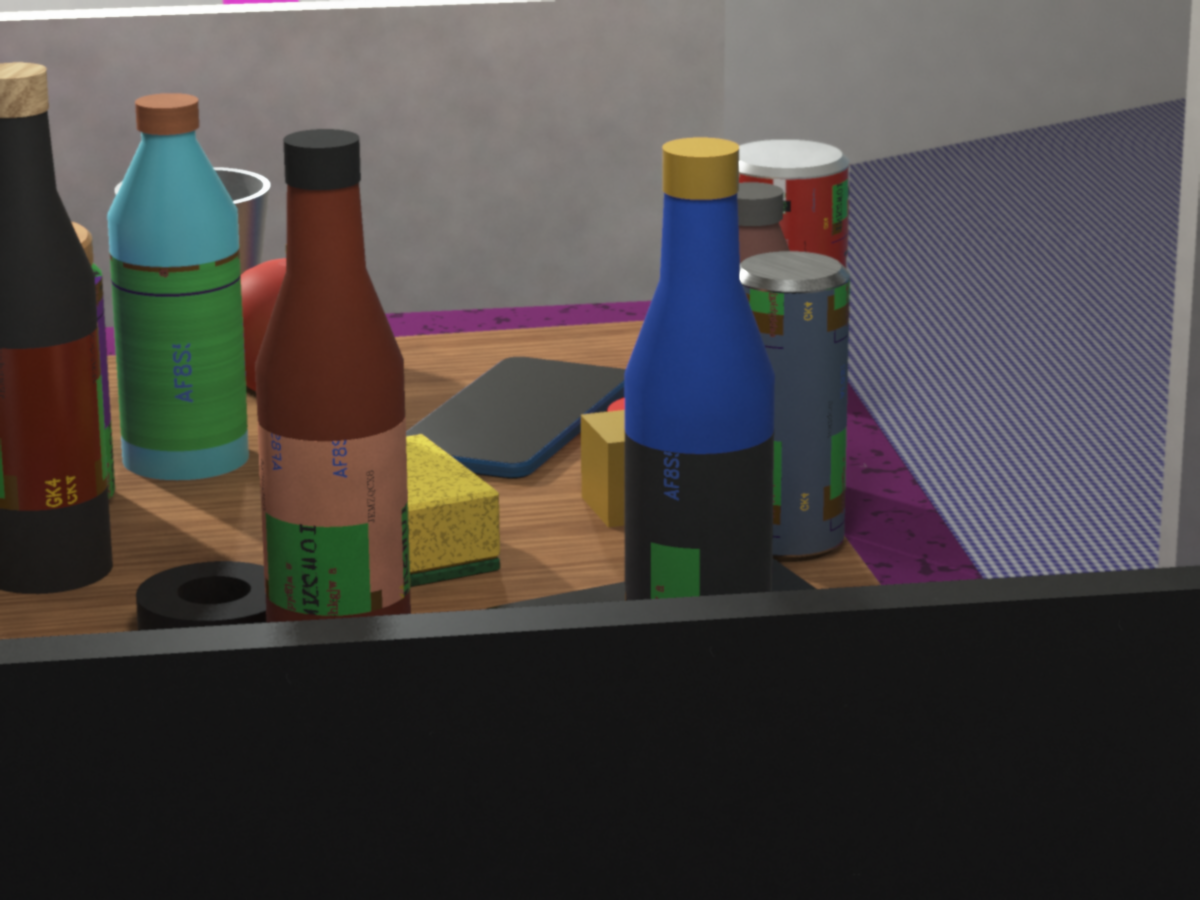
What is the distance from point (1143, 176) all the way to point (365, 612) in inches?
169.57

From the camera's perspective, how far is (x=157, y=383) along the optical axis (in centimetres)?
151.9

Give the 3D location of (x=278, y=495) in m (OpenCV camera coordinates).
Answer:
(-0.129, 0.018, 1.264)

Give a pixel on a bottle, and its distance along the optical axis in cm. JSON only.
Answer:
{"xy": [330, 407], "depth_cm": 124.3}

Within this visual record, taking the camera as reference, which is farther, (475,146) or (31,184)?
(475,146)

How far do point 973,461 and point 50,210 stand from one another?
2.828 meters

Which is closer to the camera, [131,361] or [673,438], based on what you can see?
[673,438]

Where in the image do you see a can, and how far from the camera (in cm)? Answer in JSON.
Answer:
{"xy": [805, 394], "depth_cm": 140.0}

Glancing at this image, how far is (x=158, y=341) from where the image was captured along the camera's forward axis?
1.511 metres

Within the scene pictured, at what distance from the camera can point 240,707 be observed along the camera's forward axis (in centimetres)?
101.7

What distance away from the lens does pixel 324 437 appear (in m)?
1.247

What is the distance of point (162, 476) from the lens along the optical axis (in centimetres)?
153.6

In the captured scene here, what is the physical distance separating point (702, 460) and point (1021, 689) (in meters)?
0.218

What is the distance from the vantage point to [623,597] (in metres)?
1.372

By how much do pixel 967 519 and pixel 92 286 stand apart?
8.571 ft

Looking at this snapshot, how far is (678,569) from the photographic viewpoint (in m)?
1.251

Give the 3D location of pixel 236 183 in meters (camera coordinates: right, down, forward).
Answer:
(-0.202, -0.148, 1.742)

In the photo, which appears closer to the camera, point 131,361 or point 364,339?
point 364,339

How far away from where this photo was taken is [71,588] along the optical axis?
1404 millimetres
